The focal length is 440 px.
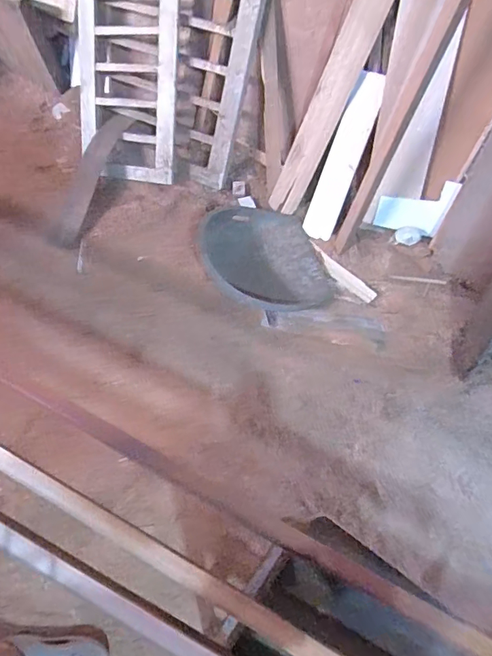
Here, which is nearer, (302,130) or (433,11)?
(433,11)

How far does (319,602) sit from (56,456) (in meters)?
0.831

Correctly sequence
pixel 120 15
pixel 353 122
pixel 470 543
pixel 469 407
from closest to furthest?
pixel 470 543, pixel 469 407, pixel 353 122, pixel 120 15

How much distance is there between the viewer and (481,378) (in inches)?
50.12

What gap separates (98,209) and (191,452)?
980 mm

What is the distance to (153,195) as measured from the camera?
1.669m

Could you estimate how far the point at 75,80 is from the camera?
181.5 centimetres

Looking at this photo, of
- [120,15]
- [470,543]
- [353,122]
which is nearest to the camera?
[470,543]

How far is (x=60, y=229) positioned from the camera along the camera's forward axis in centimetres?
164.1

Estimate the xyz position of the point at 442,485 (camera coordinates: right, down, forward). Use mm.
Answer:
(506, 405, 1144)

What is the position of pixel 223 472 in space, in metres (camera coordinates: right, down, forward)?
(-0.060, 0.381, 1.172)

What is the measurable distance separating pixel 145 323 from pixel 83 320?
7.93 inches

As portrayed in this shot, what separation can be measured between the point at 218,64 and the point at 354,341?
1.023 meters

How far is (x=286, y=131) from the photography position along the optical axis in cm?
161.1

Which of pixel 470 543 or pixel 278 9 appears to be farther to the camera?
pixel 278 9

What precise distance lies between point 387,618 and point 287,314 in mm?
892

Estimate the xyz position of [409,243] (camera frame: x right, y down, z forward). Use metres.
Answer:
(0.553, -0.286, 1.504)

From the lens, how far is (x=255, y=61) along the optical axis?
1.463m

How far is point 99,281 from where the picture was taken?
59.57 inches

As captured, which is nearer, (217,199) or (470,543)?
(470,543)

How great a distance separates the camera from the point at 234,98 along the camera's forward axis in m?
1.534

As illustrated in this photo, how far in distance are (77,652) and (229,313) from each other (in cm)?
91.4

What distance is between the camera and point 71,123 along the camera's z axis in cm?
177.9
